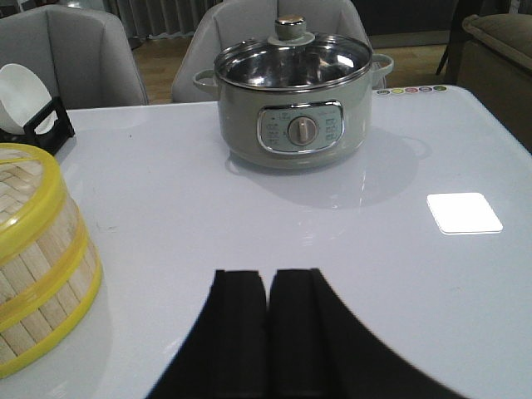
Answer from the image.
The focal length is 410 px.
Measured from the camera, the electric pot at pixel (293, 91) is 53.0 centimetres away.
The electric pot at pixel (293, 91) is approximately 25.1 centimetres in width.
